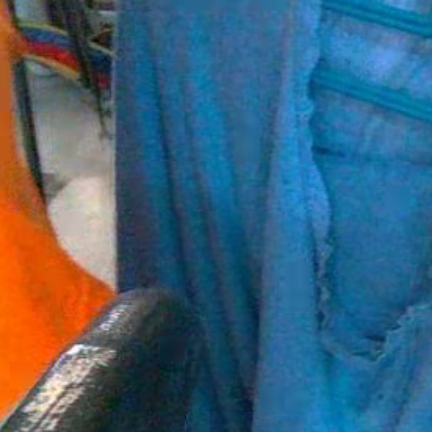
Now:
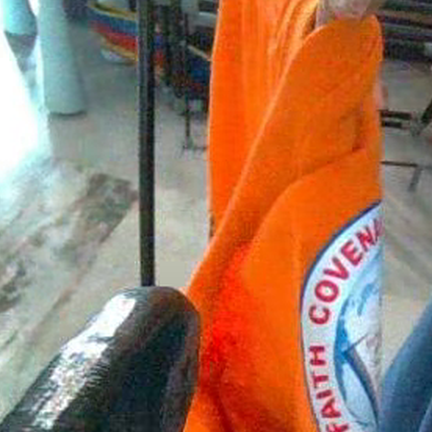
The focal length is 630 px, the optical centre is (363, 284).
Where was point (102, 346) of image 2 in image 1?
on the gripper
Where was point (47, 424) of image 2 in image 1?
on the gripper
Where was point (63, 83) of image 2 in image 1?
out of view
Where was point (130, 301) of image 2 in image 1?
on the gripper
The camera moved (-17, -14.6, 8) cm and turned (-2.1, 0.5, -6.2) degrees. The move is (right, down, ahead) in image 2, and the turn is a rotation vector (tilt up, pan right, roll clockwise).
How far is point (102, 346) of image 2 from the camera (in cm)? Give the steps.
In image 1: it moves with the camera, so can't triangulate
Estimated depth ≈ 7.4 cm
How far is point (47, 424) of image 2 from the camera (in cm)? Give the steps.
In image 1: it moves with the camera, so can't triangulate
Estimated depth ≈ 6.2 cm
